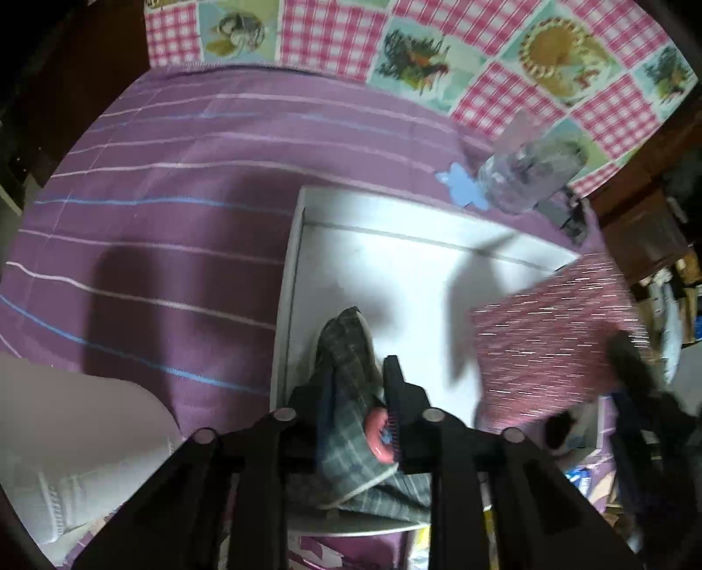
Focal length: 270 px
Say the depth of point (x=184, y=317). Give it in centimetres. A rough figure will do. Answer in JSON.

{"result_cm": 15}

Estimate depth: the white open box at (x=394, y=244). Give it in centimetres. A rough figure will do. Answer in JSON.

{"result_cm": 19}

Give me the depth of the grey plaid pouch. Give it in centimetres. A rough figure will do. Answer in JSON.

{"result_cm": 11}

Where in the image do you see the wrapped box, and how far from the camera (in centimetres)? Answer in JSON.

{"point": null, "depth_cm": null}

